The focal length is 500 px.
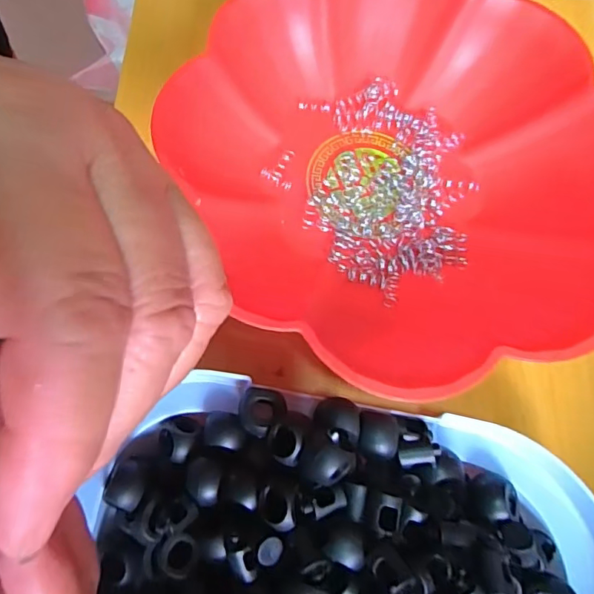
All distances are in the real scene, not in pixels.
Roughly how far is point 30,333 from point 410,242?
20.6 cm

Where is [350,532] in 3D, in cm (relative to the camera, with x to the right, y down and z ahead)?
(1.5, 7.5, 18.4)

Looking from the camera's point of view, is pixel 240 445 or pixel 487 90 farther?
pixel 487 90

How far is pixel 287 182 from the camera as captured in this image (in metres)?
0.249

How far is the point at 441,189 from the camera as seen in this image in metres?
0.258

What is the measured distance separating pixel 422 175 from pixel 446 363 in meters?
0.102

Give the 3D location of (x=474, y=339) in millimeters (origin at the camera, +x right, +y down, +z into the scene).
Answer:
(66, 13, 212)

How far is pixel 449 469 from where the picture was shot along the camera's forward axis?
0.203m

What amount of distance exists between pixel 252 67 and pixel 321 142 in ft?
0.176

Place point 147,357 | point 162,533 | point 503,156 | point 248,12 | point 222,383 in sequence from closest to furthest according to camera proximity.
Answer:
point 147,357 → point 162,533 → point 222,383 → point 248,12 → point 503,156

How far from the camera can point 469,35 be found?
254 mm

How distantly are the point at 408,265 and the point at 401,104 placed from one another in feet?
0.304

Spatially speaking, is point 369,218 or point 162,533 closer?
point 162,533

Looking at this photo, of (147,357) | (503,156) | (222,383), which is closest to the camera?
(147,357)

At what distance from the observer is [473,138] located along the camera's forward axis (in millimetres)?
267

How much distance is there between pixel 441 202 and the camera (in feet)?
0.844

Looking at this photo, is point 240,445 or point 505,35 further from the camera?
point 505,35

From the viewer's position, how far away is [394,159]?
0.852 ft

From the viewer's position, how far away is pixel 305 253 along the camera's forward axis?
0.799 feet

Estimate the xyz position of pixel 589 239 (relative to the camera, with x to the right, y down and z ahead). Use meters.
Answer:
(0.118, -0.027, 0.229)

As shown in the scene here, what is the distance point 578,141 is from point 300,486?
0.645ft

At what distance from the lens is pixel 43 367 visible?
0.068 meters
